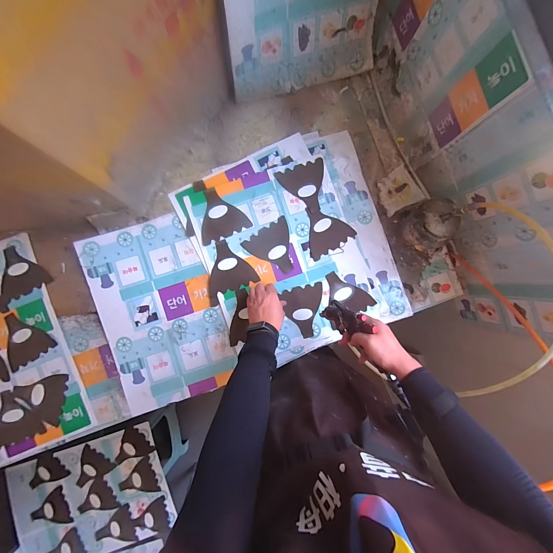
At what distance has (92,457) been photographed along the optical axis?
3.040 feet

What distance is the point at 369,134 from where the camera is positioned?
2.286ft

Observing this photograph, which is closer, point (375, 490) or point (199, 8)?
point (375, 490)

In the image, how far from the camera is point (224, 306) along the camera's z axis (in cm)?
66.2

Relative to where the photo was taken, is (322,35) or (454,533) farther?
(322,35)

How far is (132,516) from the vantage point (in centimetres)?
91.0

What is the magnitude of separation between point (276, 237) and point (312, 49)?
46.1 cm

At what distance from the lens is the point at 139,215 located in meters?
0.645

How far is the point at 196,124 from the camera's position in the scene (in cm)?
64.0

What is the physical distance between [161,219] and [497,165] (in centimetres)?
74.3

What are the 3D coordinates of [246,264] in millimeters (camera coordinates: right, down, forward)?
(-78, -29, 667)

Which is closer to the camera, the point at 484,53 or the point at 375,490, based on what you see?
the point at 375,490

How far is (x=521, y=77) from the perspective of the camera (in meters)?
0.420

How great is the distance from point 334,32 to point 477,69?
0.337 m

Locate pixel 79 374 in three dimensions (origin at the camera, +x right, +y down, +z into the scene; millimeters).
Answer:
(-496, 248, 661)

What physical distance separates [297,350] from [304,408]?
0.207 metres

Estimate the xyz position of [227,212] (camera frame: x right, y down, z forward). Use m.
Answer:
(-0.124, -0.163, 0.665)

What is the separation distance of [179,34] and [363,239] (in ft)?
1.854

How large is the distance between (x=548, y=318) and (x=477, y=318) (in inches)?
7.04

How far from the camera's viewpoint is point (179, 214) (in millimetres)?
664

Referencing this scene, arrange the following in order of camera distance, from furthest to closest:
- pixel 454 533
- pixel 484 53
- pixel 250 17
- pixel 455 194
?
pixel 455 194
pixel 250 17
pixel 484 53
pixel 454 533

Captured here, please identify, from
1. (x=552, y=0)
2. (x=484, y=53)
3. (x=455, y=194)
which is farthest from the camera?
(x=455, y=194)

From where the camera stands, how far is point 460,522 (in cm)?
22.4
